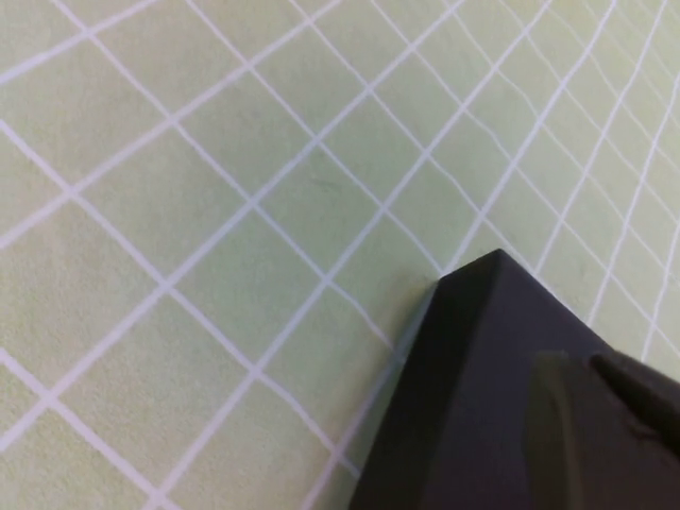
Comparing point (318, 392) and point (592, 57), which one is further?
point (592, 57)

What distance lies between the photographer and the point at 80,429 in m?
0.17

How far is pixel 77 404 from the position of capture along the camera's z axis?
17.2cm

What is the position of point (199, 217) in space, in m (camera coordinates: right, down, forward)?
(-0.045, -0.015, 0.213)

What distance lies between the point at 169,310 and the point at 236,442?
44 millimetres

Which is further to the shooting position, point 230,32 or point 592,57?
point 592,57

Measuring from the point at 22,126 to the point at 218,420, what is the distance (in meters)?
0.10

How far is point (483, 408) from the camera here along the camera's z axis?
0.20 m

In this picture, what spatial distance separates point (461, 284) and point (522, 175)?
10.6 cm

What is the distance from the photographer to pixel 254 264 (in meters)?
0.22

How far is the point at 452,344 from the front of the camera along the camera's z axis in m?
0.22

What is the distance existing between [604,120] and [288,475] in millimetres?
305

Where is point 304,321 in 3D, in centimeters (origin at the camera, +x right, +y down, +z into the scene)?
(-1.1, 2.0, 22.1)

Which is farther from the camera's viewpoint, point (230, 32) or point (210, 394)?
point (230, 32)

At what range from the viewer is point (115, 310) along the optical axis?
18.6 cm

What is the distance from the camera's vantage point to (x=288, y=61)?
0.860ft

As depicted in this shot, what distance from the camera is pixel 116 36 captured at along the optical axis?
0.22 meters

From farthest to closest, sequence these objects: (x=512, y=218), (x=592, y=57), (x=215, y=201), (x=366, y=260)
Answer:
(x=592, y=57) > (x=512, y=218) > (x=366, y=260) > (x=215, y=201)

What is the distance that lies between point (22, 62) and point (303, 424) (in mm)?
142

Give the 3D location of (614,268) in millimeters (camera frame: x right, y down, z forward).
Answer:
(148, 2, 343)

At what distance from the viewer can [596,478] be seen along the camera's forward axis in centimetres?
7.4

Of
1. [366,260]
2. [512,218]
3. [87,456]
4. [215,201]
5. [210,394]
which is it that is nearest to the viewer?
[87,456]

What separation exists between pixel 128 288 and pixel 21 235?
3.2cm
